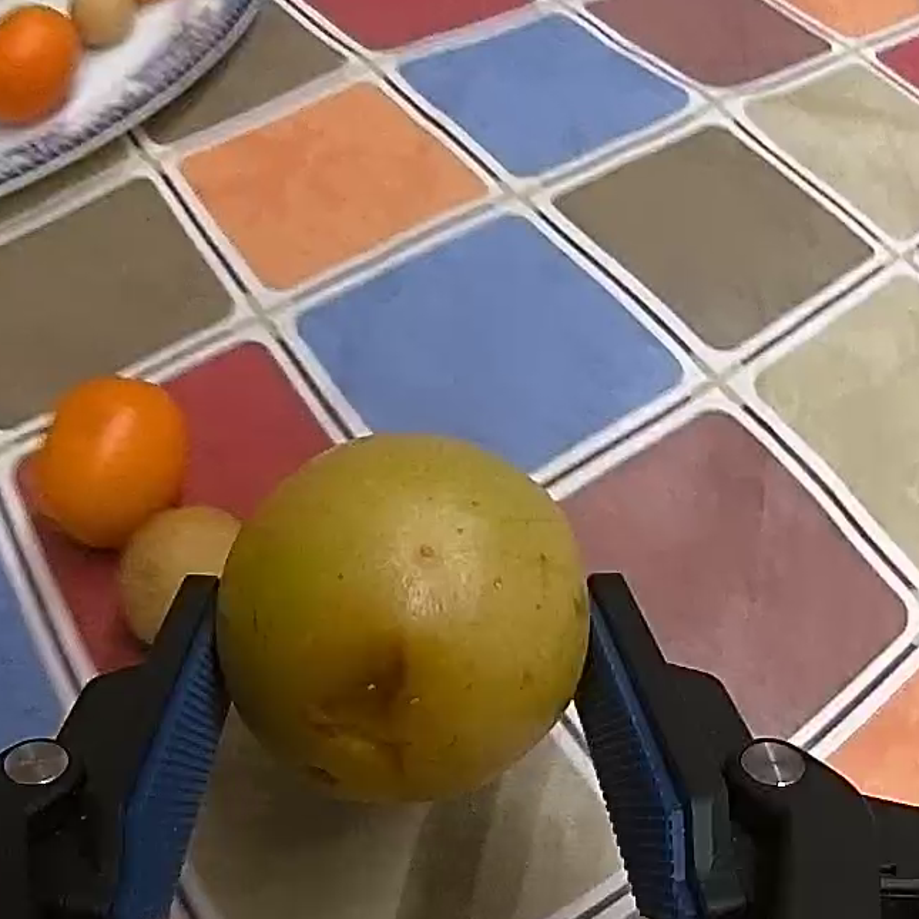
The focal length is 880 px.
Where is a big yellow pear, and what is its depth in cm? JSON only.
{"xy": [401, 610], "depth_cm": 8.8}
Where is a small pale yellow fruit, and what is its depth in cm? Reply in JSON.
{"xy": [187, 539], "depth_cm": 15.0}
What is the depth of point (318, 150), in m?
0.245
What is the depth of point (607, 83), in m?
0.257
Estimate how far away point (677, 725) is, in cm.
8.2
